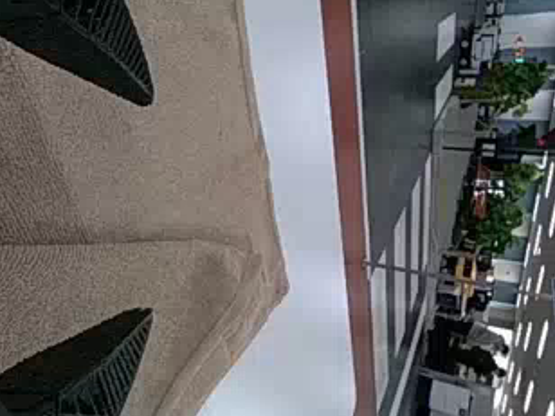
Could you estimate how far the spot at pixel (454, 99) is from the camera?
24.6 ft
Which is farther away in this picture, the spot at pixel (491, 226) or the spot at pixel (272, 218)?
the spot at pixel (491, 226)
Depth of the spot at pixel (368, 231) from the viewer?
12.1 ft
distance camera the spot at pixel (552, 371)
24.8 ft
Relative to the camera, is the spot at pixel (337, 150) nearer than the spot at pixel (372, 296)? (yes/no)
yes
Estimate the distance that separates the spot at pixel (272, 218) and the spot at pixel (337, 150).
8.2 ft
